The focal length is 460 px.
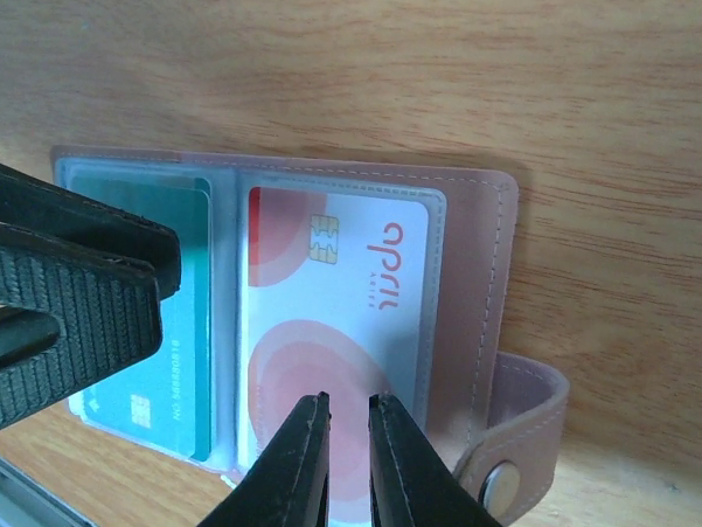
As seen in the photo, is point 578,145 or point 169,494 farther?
point 169,494

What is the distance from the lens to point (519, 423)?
8.3 cm

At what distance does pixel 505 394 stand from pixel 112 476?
0.544 ft

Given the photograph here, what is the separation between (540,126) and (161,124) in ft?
0.364

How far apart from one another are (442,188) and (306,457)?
6.2cm

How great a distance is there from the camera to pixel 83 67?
0.154 metres

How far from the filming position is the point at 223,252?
12.7 centimetres

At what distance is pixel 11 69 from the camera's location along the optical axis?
17.2 centimetres

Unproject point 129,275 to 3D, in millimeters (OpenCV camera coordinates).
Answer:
(-36, 2, 74)

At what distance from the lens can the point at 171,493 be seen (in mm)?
171

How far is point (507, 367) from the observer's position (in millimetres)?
105

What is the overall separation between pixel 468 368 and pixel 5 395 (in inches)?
3.43

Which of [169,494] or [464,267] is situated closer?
[464,267]

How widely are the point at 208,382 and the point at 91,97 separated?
0.346ft

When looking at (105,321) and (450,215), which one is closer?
(105,321)

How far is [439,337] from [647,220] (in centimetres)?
4.8

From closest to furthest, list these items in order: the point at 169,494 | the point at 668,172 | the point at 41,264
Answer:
the point at 41,264, the point at 668,172, the point at 169,494

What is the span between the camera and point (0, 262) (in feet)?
0.214

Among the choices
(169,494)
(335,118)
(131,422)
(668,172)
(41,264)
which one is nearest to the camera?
(41,264)

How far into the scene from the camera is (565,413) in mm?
104

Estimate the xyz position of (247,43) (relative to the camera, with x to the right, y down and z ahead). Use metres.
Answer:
(-0.029, -0.060, 0.124)

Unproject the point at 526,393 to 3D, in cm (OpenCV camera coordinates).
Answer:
(3.9, 2.9, 10.3)

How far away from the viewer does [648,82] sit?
0.285 ft
